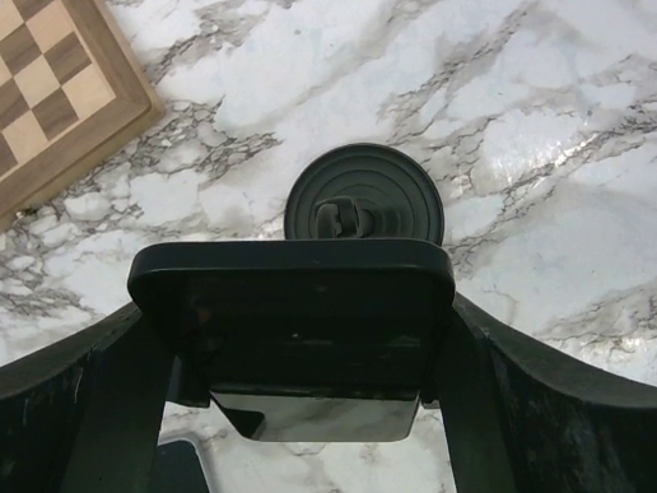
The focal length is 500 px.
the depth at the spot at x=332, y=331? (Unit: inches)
5.1 inches
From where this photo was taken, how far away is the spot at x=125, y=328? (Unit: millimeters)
109 millimeters
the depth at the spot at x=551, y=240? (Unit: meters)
0.339 meters
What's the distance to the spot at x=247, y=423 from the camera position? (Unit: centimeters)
20.0 centimeters
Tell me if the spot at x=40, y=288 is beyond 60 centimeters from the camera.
No
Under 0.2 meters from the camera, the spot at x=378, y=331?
Yes
